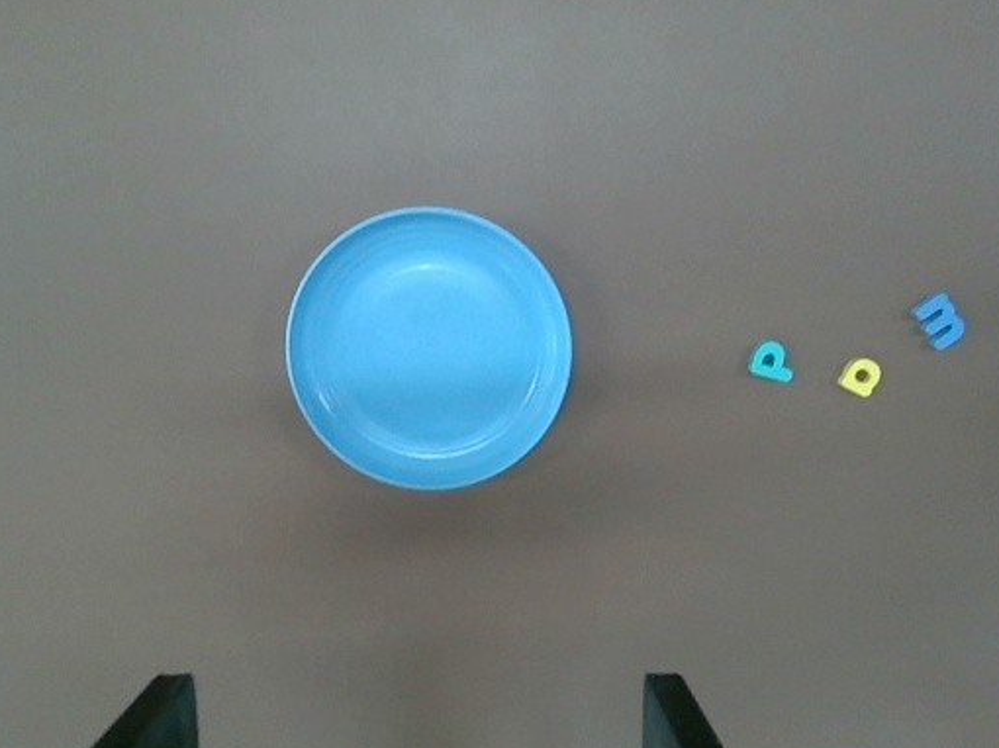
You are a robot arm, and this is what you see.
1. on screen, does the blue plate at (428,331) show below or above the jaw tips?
above
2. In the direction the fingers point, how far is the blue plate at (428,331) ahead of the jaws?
38.5 cm
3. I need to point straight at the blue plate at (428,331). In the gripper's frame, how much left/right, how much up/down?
left 2.0 cm; up 8.0 cm
